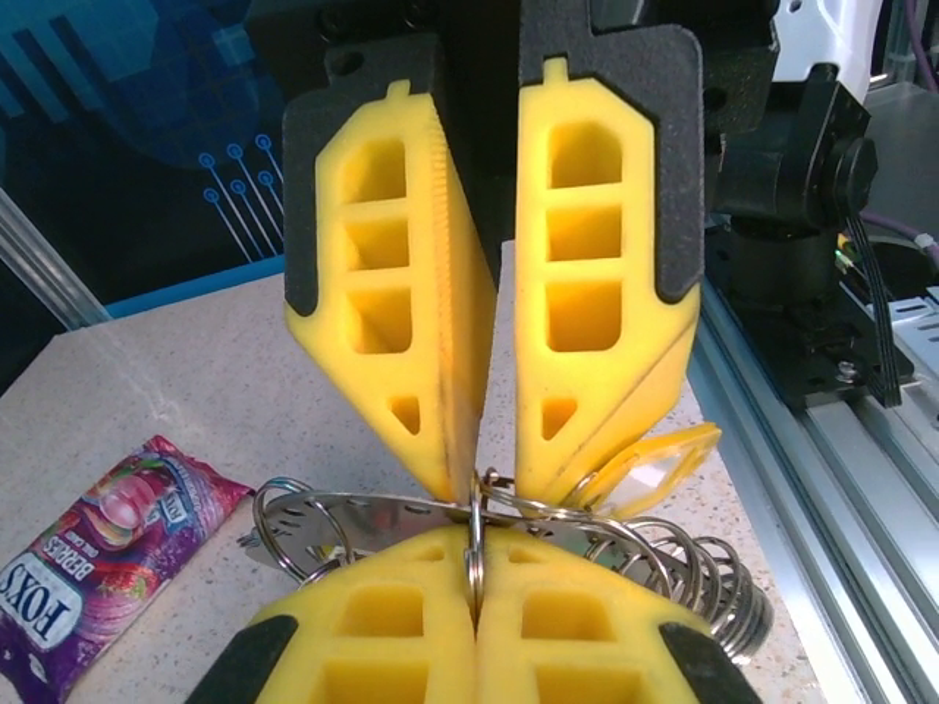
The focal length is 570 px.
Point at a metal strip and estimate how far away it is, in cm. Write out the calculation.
Location: (31, 257)
Edges: (24, 280), (56, 253)
Apparent span = sqrt((56 - 24)**2 + (280 - 253)**2) = 42 px
Real span ~ 5.0 cm
Distance from the camera = focal length * real span / apparent span = 570 * 5.0 / 42 = 67.9 cm
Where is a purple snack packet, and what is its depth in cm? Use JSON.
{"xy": [90, 575], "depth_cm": 35.2}
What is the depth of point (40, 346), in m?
0.71
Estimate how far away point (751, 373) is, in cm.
35.8
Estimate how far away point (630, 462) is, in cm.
9.3
